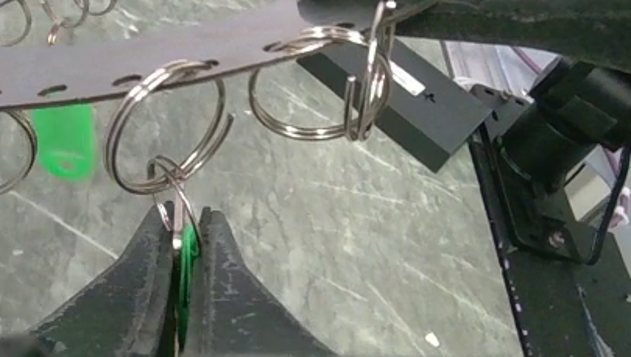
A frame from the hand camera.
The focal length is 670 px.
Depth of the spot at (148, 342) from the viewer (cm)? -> About 7.4 cm.
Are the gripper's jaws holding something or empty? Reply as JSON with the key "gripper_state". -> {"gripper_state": "holding something"}
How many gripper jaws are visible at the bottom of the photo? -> Two jaws.
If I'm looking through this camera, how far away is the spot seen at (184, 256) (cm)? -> About 10.9 cm.
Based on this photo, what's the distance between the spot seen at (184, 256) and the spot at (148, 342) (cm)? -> About 3.5 cm.
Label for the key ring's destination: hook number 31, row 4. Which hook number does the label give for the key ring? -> The label gives hook number 31 for the key ring.
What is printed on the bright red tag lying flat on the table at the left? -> That tag is green, not red.
